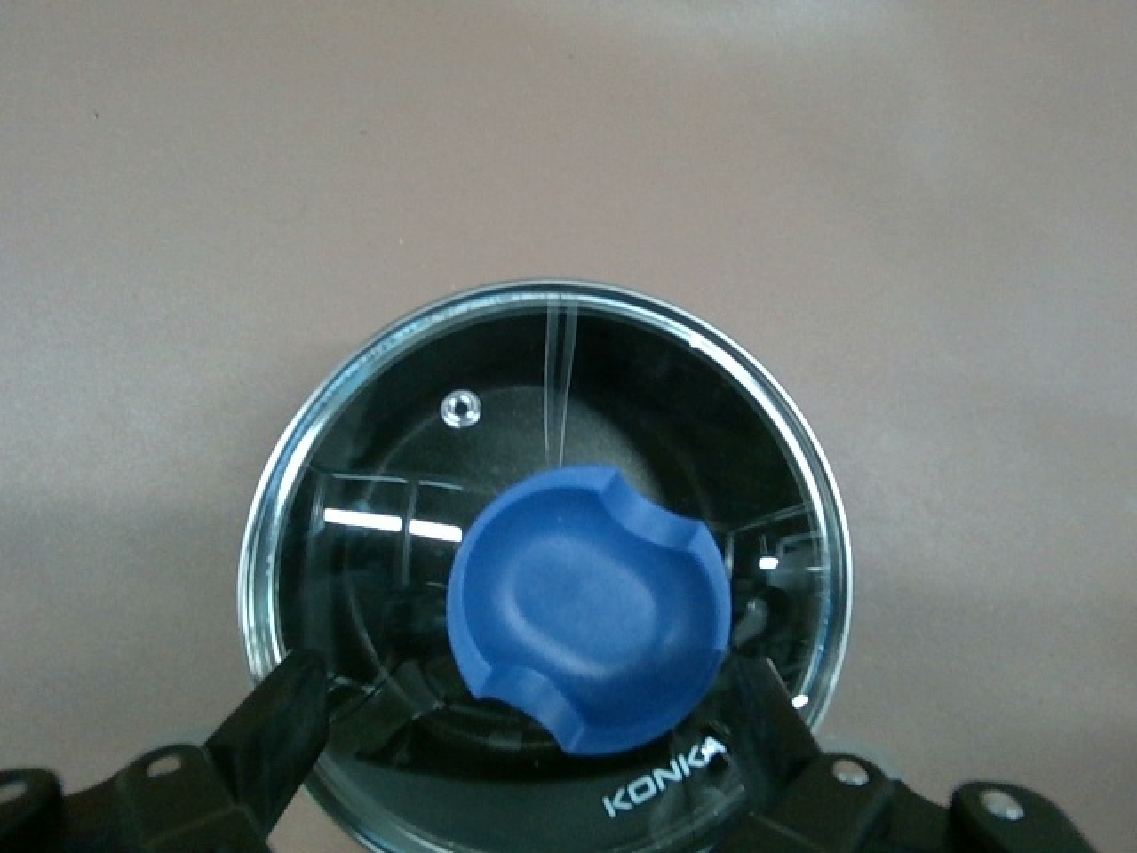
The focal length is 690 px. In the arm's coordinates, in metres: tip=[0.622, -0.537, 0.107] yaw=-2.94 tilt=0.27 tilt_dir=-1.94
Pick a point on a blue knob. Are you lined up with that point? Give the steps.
Blue knob: at (587, 605)
Spot straight below the gripper: (530, 694)
Error right in the image ≈ 0.012 m
Error up in the image ≈ 0.022 m
Image right, in the arm's axes = (cos(yaw), sin(yaw)) = (cos(-2.94), sin(-2.94)) = (-0.980, -0.200)
Image up, in the arm's axes = (-sin(yaw), cos(yaw)) = (0.200, -0.980)
Move = error right × image right + error up × image up = 0.012 × (-0.980, -0.200) + 0.022 × (0.200, -0.980) = (-0.007, -0.024) m
New position = tip + move = (0.622, -0.537) + (-0.007, -0.024) = (0.615, -0.561) m
Length of the move = √((-0.007)² + (-0.024)²) = 0.025 m
Lined up (within 0.02 m)? 0.025 ≥ 0.02, so no
